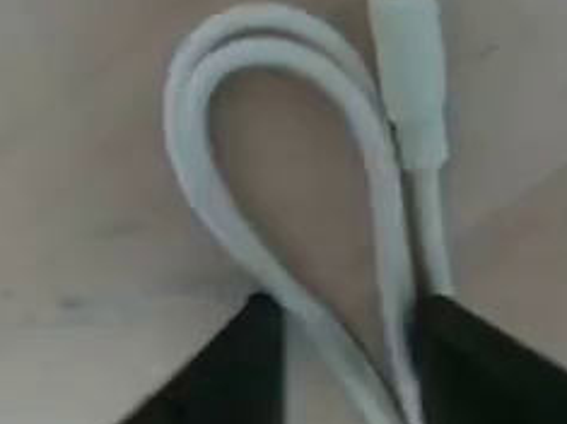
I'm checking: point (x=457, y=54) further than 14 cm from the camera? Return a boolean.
false
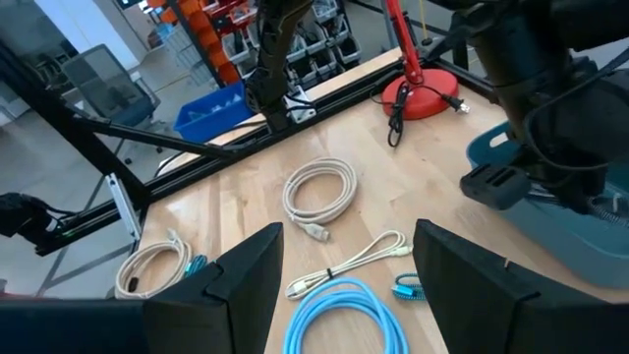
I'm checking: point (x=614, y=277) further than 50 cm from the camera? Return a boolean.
false
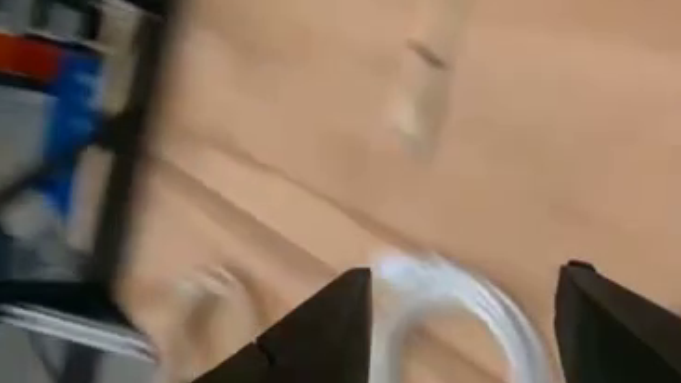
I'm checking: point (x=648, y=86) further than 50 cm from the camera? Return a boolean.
false
